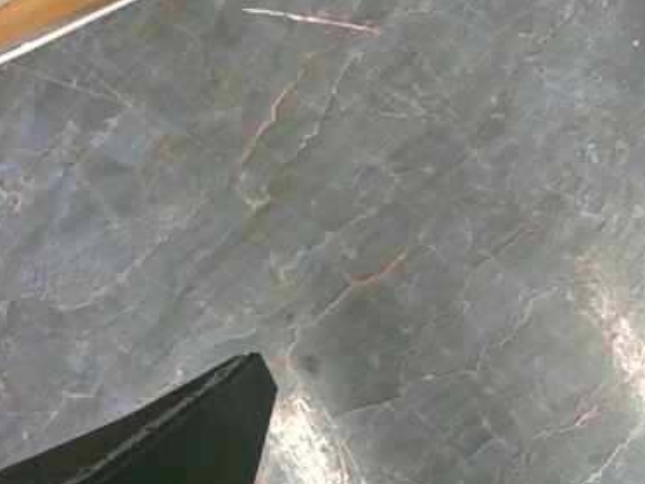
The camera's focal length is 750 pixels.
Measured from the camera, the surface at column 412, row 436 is 0.364 metres away.
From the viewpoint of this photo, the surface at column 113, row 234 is 0.393 metres away.
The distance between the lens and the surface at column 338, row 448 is 0.367 metres.
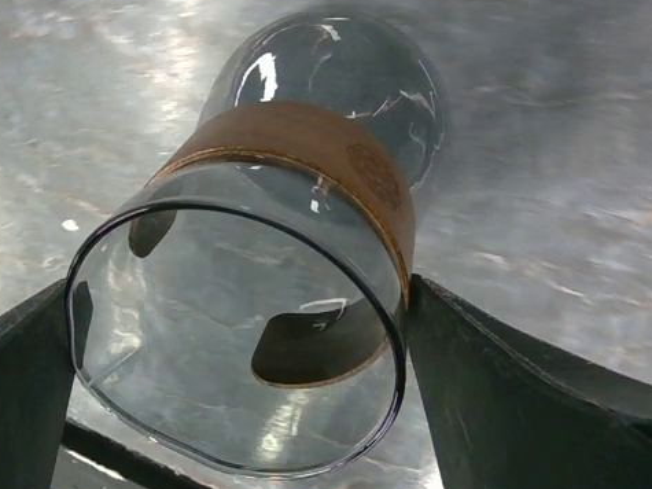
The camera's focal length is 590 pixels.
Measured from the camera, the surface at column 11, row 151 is 0.266 metres away.
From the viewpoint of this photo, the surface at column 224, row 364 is 0.148 metres away.
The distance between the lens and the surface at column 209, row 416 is 0.145 metres.
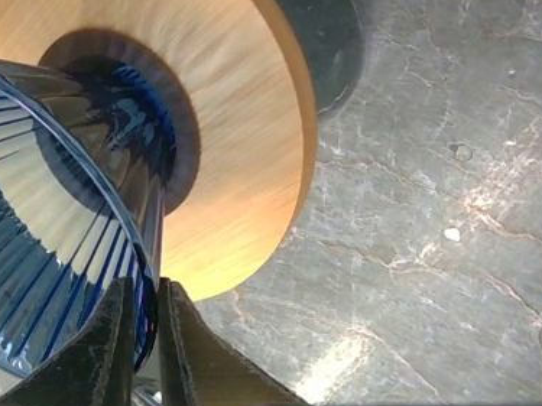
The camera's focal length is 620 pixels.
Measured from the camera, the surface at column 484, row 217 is 0.304 metres away.
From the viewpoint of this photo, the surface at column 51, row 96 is 0.127 metres away.
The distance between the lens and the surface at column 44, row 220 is 0.190 metres.
